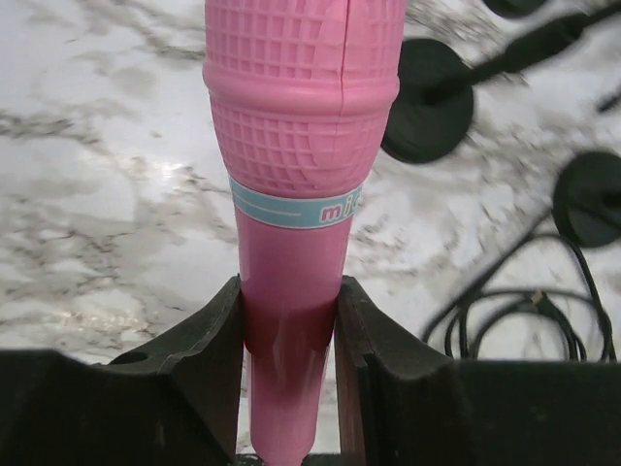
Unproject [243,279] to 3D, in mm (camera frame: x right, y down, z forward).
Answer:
(-21, 13, 116)

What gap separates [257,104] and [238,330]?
0.208 ft

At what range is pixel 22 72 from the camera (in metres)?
0.25

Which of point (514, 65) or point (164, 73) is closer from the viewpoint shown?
point (514, 65)

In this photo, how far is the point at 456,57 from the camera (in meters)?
0.34

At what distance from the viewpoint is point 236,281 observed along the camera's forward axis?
0.432ft

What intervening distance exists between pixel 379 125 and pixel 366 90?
12mm

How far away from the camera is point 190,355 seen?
70 millimetres

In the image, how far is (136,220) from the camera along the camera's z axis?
0.28 metres

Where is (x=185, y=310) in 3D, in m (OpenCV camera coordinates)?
(-0.097, 0.055, 0.290)

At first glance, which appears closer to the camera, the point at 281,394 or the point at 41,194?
the point at 281,394

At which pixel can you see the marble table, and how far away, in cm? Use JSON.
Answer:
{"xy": [87, 194], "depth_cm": 26.5}

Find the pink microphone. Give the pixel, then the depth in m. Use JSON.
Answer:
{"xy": [301, 126], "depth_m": 0.076}

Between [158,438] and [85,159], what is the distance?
0.854 feet

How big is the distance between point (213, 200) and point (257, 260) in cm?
20.0

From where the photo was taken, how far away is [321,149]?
0.264 feet

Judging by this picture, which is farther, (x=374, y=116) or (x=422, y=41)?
(x=422, y=41)

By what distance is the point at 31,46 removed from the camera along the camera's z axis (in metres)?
0.25

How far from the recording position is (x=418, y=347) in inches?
3.11
